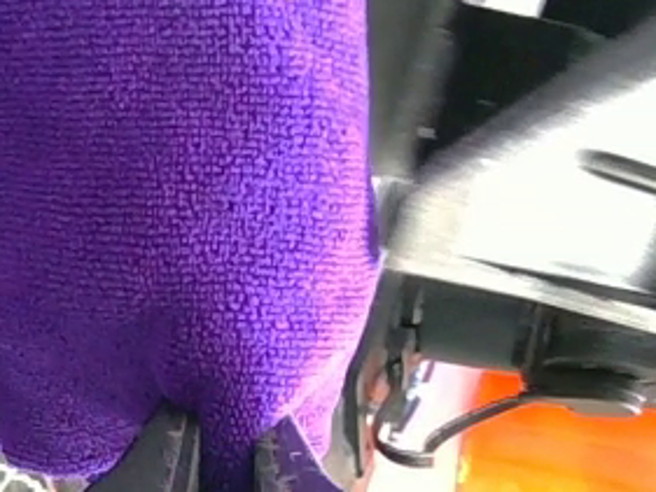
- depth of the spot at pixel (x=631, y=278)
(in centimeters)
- Approximately 16.7 centimeters
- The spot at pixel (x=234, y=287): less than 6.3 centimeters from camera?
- No
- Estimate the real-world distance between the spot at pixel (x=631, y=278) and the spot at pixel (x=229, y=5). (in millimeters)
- Approximately 90 millimeters
